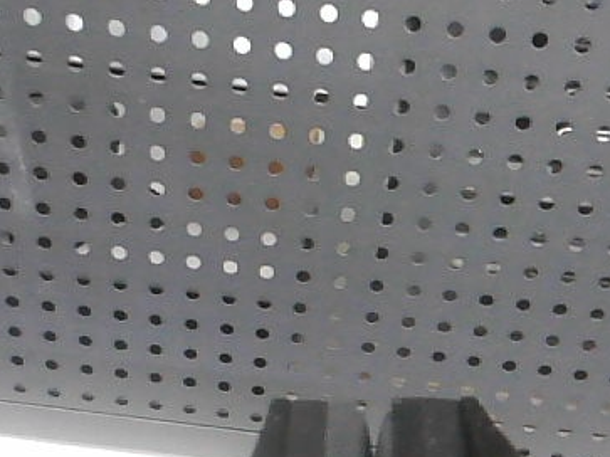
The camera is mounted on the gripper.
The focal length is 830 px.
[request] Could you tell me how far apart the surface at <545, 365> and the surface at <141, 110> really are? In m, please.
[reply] I get 0.208 meters.
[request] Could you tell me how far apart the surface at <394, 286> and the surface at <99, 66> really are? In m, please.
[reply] I get 0.149 meters.
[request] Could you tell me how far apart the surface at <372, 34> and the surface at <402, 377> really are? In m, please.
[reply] I get 0.156 meters.
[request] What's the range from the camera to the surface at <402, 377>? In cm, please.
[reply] 37.7 centimeters or so.
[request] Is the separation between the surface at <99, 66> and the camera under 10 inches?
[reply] no
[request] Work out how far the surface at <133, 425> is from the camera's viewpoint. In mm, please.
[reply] Its depth is about 404 millimeters.
